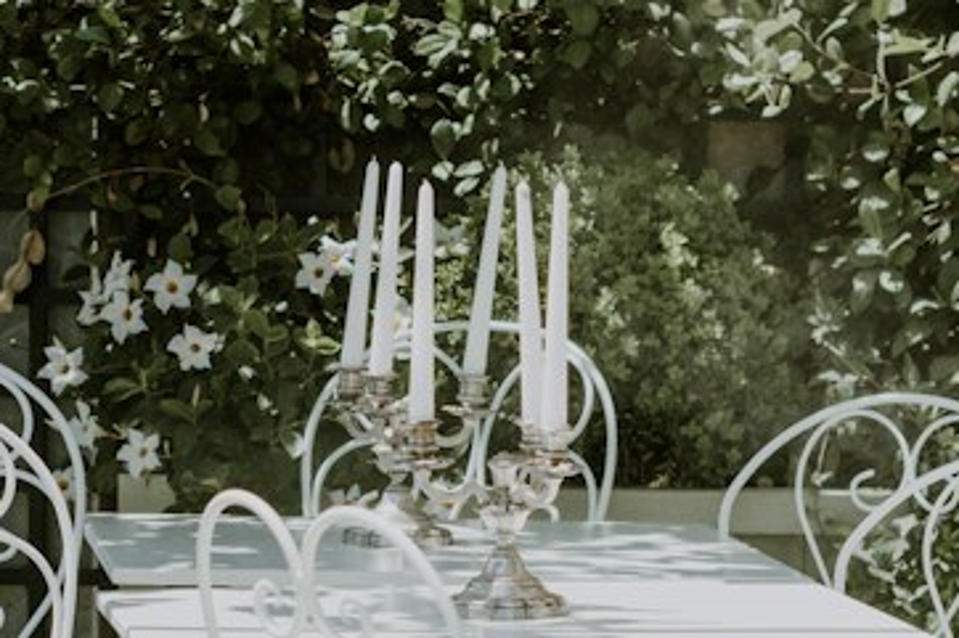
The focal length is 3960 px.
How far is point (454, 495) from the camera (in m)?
4.52
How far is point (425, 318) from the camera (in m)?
4.37
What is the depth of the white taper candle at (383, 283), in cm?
468.4
